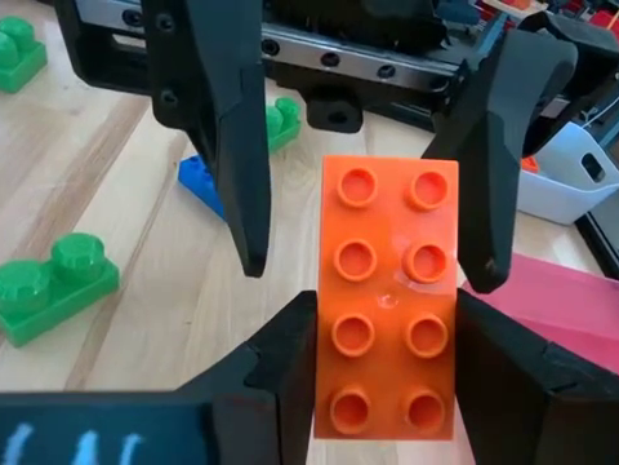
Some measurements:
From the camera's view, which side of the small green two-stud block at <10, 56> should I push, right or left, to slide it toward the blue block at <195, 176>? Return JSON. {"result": "left"}
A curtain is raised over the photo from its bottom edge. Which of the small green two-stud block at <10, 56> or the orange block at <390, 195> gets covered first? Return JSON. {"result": "the orange block"}
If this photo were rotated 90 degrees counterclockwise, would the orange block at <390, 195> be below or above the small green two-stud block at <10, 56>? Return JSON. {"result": "above"}
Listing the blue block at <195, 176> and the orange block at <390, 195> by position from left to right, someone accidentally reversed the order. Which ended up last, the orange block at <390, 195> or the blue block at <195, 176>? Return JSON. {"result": "the blue block"}
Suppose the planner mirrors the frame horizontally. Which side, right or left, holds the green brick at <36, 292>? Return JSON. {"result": "right"}
